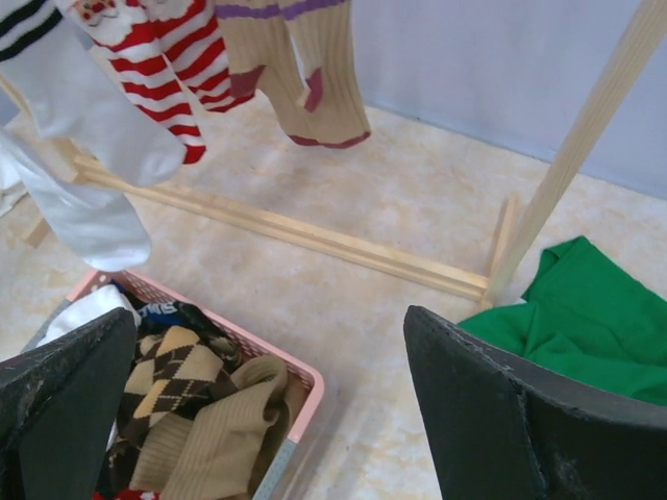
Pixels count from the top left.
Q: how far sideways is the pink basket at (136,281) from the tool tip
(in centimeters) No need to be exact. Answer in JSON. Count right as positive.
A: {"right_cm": -16}
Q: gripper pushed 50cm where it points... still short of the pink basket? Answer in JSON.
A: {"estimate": false}
